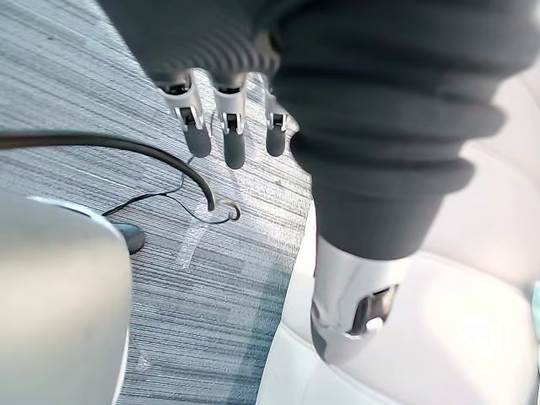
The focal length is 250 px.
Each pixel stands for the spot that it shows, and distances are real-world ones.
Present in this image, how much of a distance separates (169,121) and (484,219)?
24.01 inches

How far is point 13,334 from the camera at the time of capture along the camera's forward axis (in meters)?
0.11

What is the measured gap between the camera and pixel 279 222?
669 millimetres

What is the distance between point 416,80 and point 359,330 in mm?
72

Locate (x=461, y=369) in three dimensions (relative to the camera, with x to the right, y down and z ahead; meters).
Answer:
(0.228, 0.197, 0.315)

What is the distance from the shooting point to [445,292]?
33.6cm

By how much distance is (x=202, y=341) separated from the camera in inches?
22.60

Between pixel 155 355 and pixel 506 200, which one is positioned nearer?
pixel 506 200

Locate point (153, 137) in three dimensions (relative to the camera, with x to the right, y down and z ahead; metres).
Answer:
(-0.267, -0.156, 0.555)

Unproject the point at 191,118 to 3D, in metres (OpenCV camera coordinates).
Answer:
(-0.049, -0.053, 0.148)

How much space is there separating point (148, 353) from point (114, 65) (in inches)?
23.60

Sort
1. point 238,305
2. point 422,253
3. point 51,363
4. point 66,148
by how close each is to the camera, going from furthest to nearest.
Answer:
point 238,305, point 66,148, point 422,253, point 51,363

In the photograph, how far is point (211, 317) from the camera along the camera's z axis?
58.5 centimetres

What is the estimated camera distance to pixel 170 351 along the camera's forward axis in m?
0.55

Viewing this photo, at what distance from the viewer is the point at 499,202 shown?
371 millimetres

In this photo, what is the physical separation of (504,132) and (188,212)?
595 mm

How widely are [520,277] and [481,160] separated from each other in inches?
7.06

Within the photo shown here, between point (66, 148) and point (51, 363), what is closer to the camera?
point (51, 363)

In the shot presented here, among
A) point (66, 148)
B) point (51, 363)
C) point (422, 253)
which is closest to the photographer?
point (51, 363)

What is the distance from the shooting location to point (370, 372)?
0.34 metres

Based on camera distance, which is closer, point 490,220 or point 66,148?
point 490,220

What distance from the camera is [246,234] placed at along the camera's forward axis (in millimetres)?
631

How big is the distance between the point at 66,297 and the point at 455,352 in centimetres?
40.3
